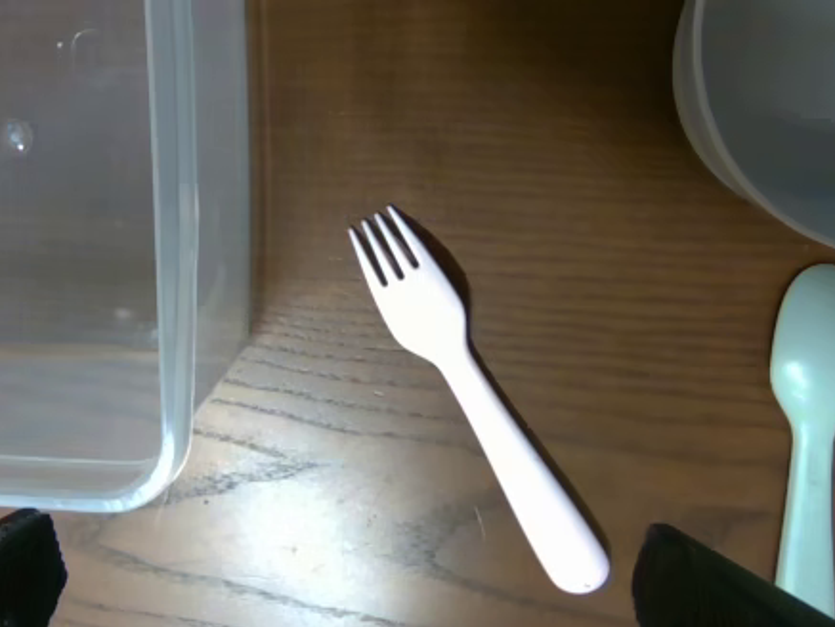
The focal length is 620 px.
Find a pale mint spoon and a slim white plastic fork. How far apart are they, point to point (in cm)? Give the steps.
Pale mint spoon: pixel (830, 346), depth ≈ 19.8 cm
Slim white plastic fork: pixel (417, 299), depth ≈ 21.3 cm
Difference across the image ≈ 13.3 cm
Depth difference = 21.3 - 19.8 = 1.5 cm
Distance = sqrt(difference across the image^2 + depth difference^2) = sqrt(13.3^2 + 1.5^2) = 13.4 cm
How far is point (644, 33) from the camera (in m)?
0.193
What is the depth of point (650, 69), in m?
0.195
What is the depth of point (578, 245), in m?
0.209
